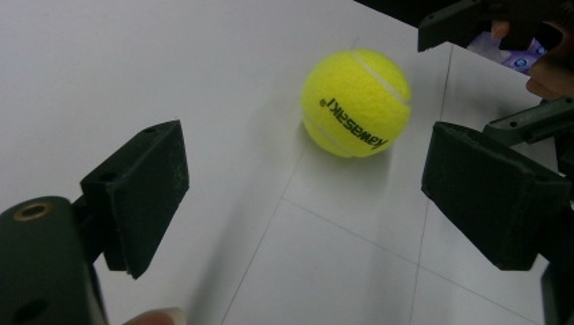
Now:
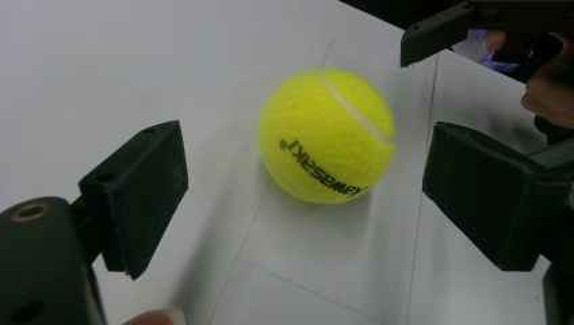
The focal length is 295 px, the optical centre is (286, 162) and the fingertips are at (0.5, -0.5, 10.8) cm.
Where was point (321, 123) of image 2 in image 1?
[353, 85]
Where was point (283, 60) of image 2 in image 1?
[316, 51]
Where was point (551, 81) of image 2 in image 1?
[552, 66]
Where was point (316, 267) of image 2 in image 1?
[344, 208]
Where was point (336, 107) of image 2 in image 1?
[364, 73]
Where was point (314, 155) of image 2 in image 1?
[347, 109]
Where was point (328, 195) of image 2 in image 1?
[356, 145]
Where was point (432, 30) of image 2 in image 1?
[445, 19]
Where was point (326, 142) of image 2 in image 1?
[357, 99]
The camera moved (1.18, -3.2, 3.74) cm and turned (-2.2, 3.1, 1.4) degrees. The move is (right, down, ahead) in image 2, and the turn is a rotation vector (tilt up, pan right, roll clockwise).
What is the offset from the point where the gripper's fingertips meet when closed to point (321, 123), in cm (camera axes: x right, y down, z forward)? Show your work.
In image 1: (353, 85)
Lens distortion: small
With the camera's turn undone = (353, 85) rotated by (2.2, -3.1, -1.4) degrees = (335, 72)
Shift in y = 72 − 123 = -51 px
Pixels from centre = 72 − 162 = -90 px
Depth = (focal length × move down − pixels from centre × move ahead) / shift = (295 × (-3.2) − (-90) × 3.74) / (-51) = (-944 − (-336.6)) / (-51) = -607.4 / (-51) = 11.9 cm
Right of the camera = (x − centre x) × depth / focal length = (321 − 286) × 11.9 / 295 = 1.4 cm
Down from the camera = (y − centre y) × depth / focal length = (123 − 162) × 11.9 / 295 = -1.6 cm
From the fingertips = (right, down, depth) − fingertips = (1.4, -1.6, 11.9) − (0.5, -0.5, 10.8) = (0.9, -1.1, 1.1) cm
If I closed now, would that point be between the fingertips? maybe
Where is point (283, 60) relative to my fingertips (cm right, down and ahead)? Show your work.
In image 1: (316, 51)
Lens distortion: small
With the camera's turn undone = (316, 51) rotated by (2.2, -3.1, -1.4) degrees = (297, 38)
Shift in y = 38 − 60 = -22 px
Pixels from centre = 38 − 162 = -124 px
Depth = (focal length × move down − pixels from centre × move ahead) / shift = (295 × (-3.2) − (-124) × 3.74) / (-22) = (-944 − (-463.76)) / (-22) = -480.24 / (-22) = 21.8 cm
Right of the camera = (x − centre x) × depth / focal length = (283 − 286) × 21.8 / 295 = -0.2 cm
Down from the camera = (y − centre y) × depth / focal length = (60 − 162) × 21.8 / 295 = -7.5 cm
From the fingertips = (right, down, depth) − fingertips = (-0.2, -7.5, 21.8) − (0.5, -0.5, 10.8) = (-0.7, -7.0, 11.0) cm
If I closed now, would that point be between the fingertips? no
